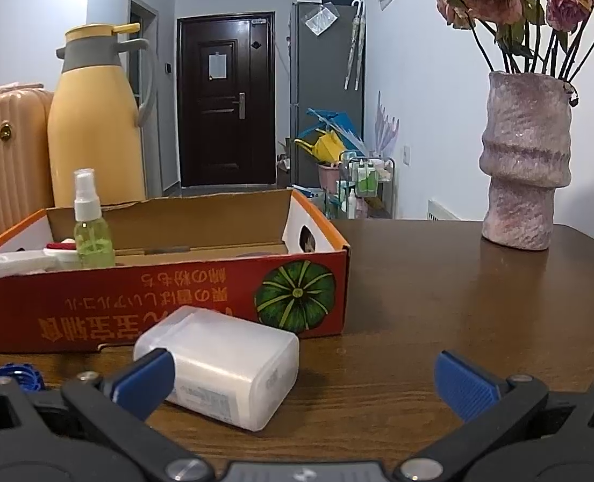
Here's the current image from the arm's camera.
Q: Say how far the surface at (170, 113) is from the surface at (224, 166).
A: 0.944 m
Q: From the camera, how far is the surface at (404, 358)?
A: 0.274 m
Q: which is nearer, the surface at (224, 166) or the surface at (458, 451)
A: the surface at (458, 451)
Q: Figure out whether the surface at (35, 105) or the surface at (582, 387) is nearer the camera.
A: the surface at (582, 387)
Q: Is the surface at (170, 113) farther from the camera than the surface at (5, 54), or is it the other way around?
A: the surface at (170, 113)
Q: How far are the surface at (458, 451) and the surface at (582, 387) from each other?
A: 0.248 m
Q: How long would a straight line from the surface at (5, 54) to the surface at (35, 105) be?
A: 2.873 m
